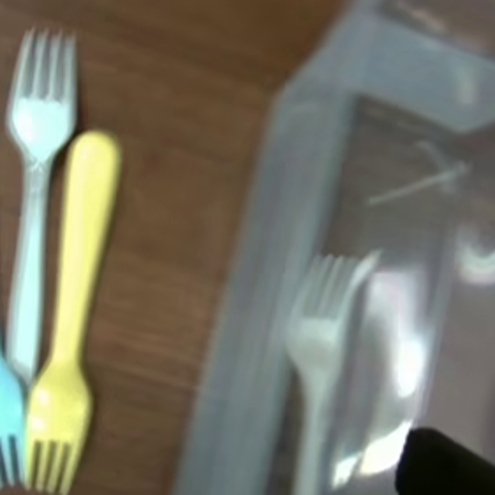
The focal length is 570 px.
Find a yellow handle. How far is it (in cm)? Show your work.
Pixel: (92, 161)
Edge pixels: (68, 362), (97, 133)
Apparent size = √((97 − 68)² + (362 − 133)²) = 231 px
Real size ≈ 10.4 cm
Distance = focal length × real size / apparent size = 570 × 10.4 / 231 = 25.7 cm
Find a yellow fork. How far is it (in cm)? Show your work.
Pixel: (60, 404)
Edge pixels: (46, 490), (105, 133)
Apparent size = √((105 − 46)² + (490 − 133)²) = 362 px
Real size ≈ 16.0 cm
Distance = focal length × real size / apparent size = 570 × 16.0 / 362 = 25.2 cm
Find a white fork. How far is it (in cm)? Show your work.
Pixel: (41, 103)
Edge pixels: (10, 365), (52, 36)
Apparent size = √((52 − 10)² + (365 − 36)²) = 332 px
Real size ≈ 15.3 cm
Distance = focal length × real size / apparent size = 570 × 15.3 / 332 = 26.3 cm
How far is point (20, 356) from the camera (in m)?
0.250
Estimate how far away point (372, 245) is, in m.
0.291
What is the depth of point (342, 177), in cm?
29.1
